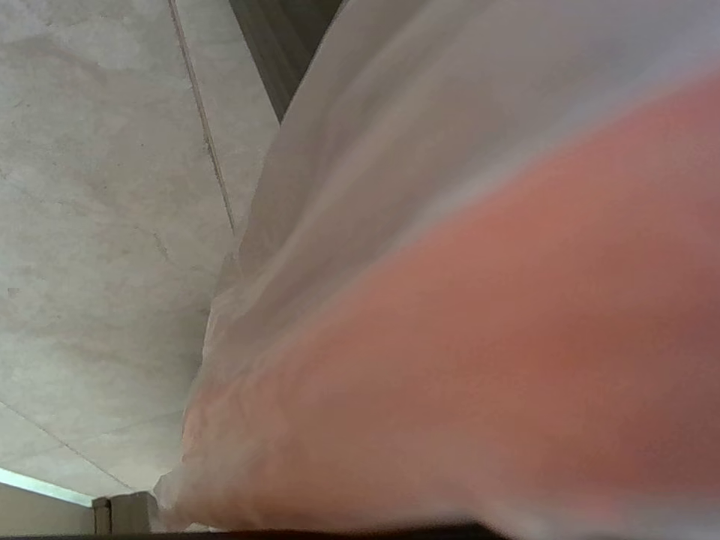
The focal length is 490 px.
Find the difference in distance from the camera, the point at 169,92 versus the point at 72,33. about 5.1 cm
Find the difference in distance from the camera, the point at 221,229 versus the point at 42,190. about 9.9 cm
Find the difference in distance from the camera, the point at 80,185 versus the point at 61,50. about 7.4 cm
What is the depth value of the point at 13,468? about 64.5 cm
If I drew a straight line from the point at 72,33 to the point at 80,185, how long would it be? about 11.8 cm
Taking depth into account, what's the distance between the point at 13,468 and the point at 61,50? about 63.3 cm
